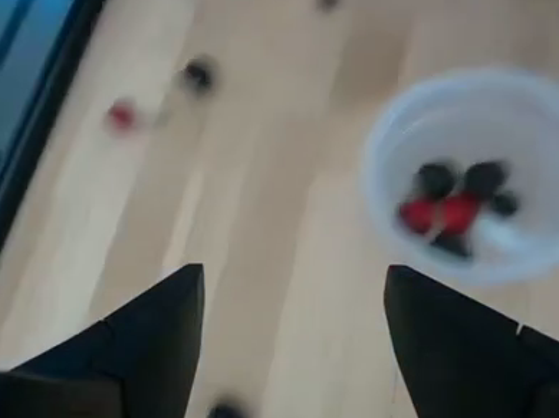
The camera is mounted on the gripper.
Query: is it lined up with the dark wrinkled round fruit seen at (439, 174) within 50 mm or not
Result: No.
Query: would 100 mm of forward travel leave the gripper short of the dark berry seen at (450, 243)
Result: Yes.
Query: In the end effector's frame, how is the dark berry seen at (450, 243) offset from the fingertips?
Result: 107 mm to the right / 61 mm down / 161 mm forward.
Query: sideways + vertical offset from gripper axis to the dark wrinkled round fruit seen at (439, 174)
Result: 100 mm to the right / 22 mm down.
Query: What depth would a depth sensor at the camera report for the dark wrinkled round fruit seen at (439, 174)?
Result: 282 mm.
